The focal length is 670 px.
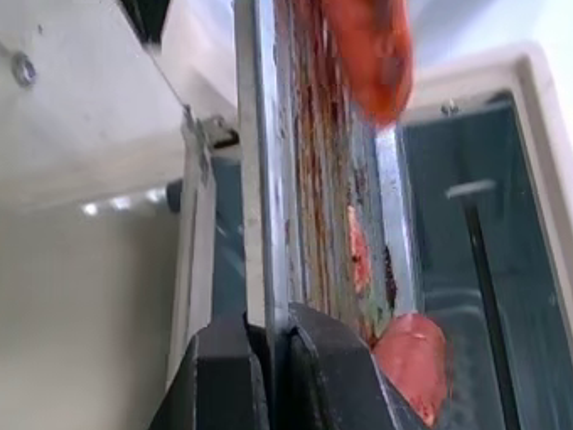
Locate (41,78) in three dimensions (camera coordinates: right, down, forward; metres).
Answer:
(-0.107, -0.059, 0.285)

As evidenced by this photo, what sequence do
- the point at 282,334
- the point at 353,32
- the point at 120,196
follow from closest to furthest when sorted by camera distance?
1. the point at 282,334
2. the point at 353,32
3. the point at 120,196

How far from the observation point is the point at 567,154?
0.855 feet

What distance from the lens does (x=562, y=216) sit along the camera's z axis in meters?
0.249

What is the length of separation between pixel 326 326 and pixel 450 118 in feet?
0.814

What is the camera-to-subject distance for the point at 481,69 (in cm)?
30.1

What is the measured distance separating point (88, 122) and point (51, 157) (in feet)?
0.146

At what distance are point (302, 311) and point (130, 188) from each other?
27.1cm

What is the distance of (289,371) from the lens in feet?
0.262

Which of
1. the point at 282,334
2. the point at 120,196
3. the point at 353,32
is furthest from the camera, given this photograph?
the point at 120,196

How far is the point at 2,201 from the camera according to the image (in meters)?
0.236

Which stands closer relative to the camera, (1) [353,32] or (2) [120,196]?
(1) [353,32]

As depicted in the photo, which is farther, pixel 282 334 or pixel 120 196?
pixel 120 196

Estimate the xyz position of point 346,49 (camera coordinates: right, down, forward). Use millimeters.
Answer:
(13, -38, 159)

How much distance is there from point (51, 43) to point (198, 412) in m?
0.274

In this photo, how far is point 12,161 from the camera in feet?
0.821

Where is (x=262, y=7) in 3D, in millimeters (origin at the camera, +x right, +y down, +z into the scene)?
(-3, -28, 93)

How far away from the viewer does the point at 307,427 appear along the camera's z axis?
0.224 ft

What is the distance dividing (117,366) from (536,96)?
0.686 feet

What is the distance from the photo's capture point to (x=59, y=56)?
304 mm

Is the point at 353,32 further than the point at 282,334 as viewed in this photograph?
Yes

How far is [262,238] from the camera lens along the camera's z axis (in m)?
0.084

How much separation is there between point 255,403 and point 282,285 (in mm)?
23
